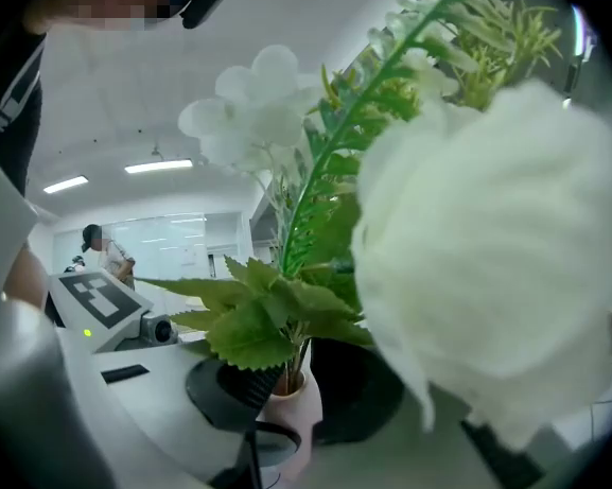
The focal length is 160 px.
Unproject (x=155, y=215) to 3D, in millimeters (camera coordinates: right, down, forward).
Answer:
(-3217, -604, 2612)

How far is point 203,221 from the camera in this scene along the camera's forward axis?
316.8cm

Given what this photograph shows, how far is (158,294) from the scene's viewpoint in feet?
8.313

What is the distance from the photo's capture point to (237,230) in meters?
3.528

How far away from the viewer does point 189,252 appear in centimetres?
295.4

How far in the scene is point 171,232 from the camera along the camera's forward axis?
2.811 m

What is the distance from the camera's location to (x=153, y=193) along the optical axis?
2.482m

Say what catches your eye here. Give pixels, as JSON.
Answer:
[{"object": "large white bloom", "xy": [491, 286]}, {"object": "vase", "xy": [284, 405]}]

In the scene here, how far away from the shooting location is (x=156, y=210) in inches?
102.51

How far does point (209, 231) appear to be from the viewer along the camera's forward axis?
10.631 feet

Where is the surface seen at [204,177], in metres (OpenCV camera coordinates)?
(-2.160, -1.423, 2.896)

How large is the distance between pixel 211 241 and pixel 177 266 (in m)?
0.922

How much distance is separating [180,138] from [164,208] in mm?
1490

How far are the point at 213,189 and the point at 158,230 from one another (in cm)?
152.7
